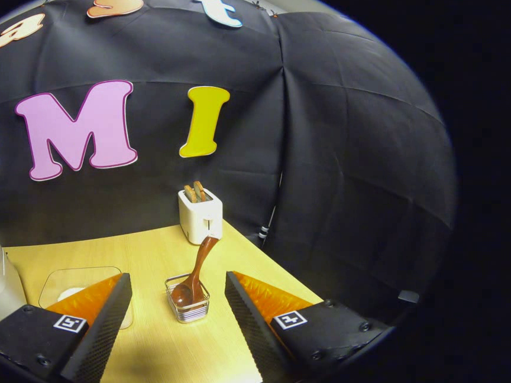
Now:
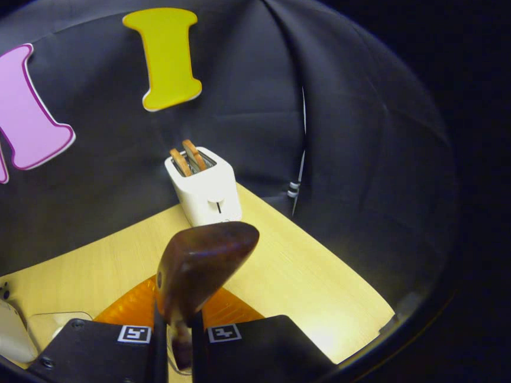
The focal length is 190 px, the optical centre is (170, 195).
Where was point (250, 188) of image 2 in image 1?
[232, 225]
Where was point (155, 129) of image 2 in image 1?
[179, 169]
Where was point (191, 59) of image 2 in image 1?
[216, 128]
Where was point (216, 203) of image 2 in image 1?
[208, 220]
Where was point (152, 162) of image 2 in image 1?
[169, 191]
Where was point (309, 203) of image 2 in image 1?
[273, 243]
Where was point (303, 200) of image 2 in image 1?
[269, 240]
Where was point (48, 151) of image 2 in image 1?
[117, 162]
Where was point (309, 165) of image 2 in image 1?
[276, 216]
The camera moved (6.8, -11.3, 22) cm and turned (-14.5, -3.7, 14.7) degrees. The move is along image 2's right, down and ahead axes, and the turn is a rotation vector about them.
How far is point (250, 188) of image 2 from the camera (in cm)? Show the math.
In image 1: (232, 225)
Lens distortion: too large to triangulate
Depth ≈ 61.7 cm
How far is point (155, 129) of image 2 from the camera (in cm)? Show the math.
In image 1: (179, 169)
Lens distortion: too large to triangulate
Depth ≈ 43.1 cm
